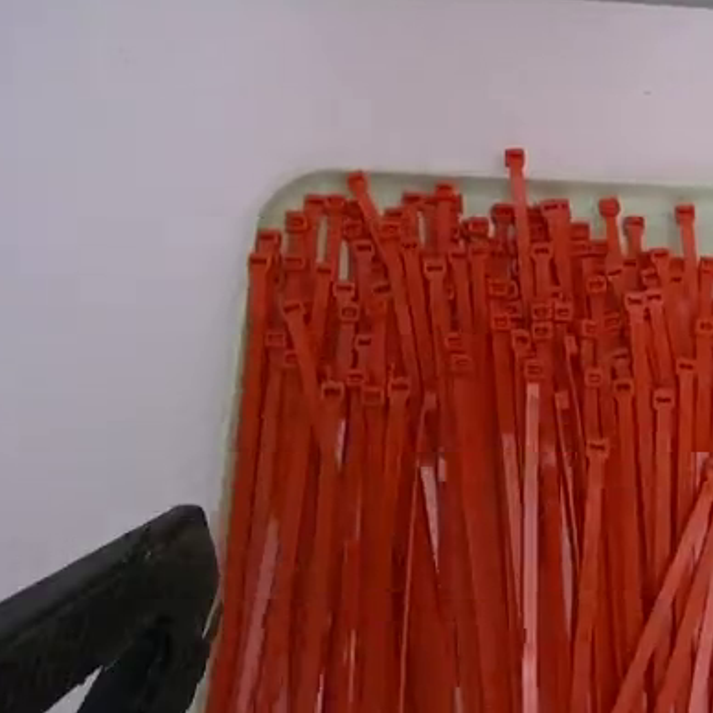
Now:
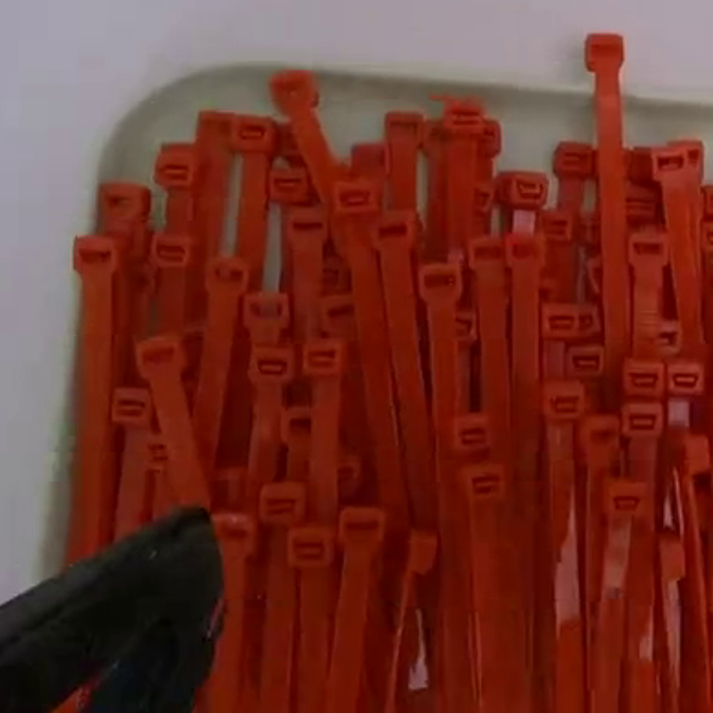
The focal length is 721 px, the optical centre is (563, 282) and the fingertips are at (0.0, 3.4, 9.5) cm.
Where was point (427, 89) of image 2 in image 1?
[425, 178]
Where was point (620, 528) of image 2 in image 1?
[533, 384]
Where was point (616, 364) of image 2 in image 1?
[528, 310]
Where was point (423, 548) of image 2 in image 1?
[430, 399]
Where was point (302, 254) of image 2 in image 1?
[361, 261]
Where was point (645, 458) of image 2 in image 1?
[544, 349]
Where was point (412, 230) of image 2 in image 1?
[419, 246]
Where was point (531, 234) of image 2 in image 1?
[481, 245]
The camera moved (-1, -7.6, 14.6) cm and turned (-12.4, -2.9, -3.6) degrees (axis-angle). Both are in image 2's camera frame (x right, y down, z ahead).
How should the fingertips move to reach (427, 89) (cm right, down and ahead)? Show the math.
Match in image 1: (425, 178)
Lens distortion: small
With the camera's turn undone = (425, 178) rotated by (12.4, 2.9, 3.6) degrees = (468, 5)
Parallax in y = 5 − 89 = -84 px
Pixels from centre = 5 − 282 = -277 px
Depth = (focal length × move down − pixels from centre × move ahead) ÷ parallax = (721 × (-7.6) − (-277) × 14.6) ÷ (-84) = (-5479.6 − (-4044.2)) ÷ (-84) = -1435.4 ÷ (-84) = 17.1 cm
Right of the camera = (x − centre x) × depth ÷ focal length = (427 − 563) × 17.1 ÷ 721 = -3.2 cm
Down from the camera = (y − centre y) × depth ÷ focal length = (89 − 282) × 17.1 ÷ 721 = -4.6 cm
Offset = (right, down, depth) − fingertips = (-3.2, -4.6, 17.1) − (0.0, 3.4, 9.5) = (-3.2, -8.0, 7.6) cm
Between the fingers? no
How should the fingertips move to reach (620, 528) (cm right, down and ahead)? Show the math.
Match in image 1: (533, 384)
Lens distortion: small
With the camera's turn undone = (533, 384) rotated by (12.4, 2.9, 3.6) degrees = (568, 226)
Parallax in y = 226 − 528 = -302 px
Pixels from centre = 226 − 282 = -56 px
Depth = (focal length × move down − pixels from centre × move ahead) ÷ parallax = (721 × (-7.6) − (-56) × 14.6) ÷ (-302) = (-5479.6 − (-817.6)) ÷ (-302) = -4662 ÷ (-302) = 15.4 cm
Right of the camera = (x − centre x) × depth ÷ focal length = (620 − 563) × 15.4 ÷ 721 = 1.2 cm
Down from the camera = (y − centre y) × depth ÷ focal length = (528 − 282) × 15.4 ÷ 721 = 5.3 cm
Offset = (right, down, depth) − fingertips = (1.2, 5.3, 15.4) − (0.0, 3.4, 9.5) = (1.2, 1.9, 5.9) cm
Between the fingers? no
